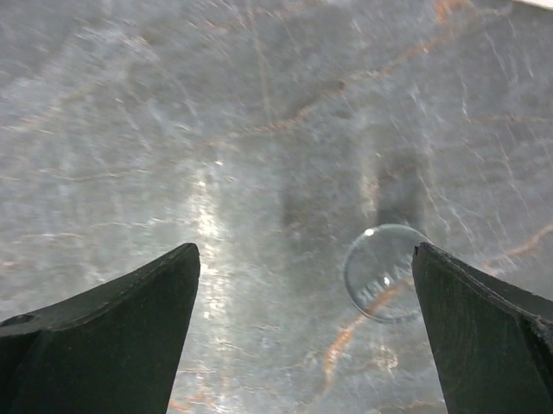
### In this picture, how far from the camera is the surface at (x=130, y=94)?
The depth is 22.5cm.

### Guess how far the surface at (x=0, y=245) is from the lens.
The camera is 25.0cm from the surface at (x=0, y=245).

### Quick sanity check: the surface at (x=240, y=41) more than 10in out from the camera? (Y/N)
N

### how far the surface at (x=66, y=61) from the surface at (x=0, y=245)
Roughly 12.3cm.

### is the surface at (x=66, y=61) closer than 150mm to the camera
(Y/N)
N

